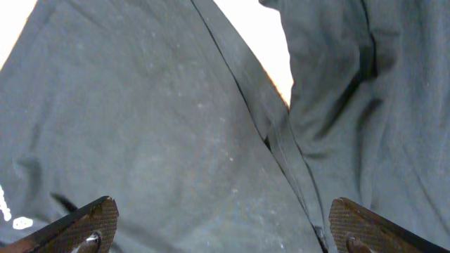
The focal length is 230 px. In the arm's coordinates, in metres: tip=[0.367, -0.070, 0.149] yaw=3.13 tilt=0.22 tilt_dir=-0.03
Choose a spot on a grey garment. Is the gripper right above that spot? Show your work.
Grey garment: at (131, 126)
Spot straight below the gripper: (256, 98)
Gap right in the picture ≈ -0.154 m
Gap up in the picture ≈ -0.050 m
Picture right, in the arm's axes = (cos(yaw), sin(yaw)) = (cos(3.13), sin(3.13)) = (-1.000, 0.012)
Picture up, in the arm's axes = (-sin(yaw), cos(yaw)) = (-0.012, -1.000)
Move = gap right * picture right + gap up * picture up = -0.154 * (-1.000, 0.012) + (-0.050) * (-0.012, -1.000) = (0.155, 0.048) m
Goal = tip + move = (0.367, -0.070) + (0.155, 0.048) = (0.522, -0.022) m
Distance to move = sqrt(0.155^2 + 0.048^2) = 0.162 m
Lined up (within 0.02 m)? 0.162 >= 0.02, so no
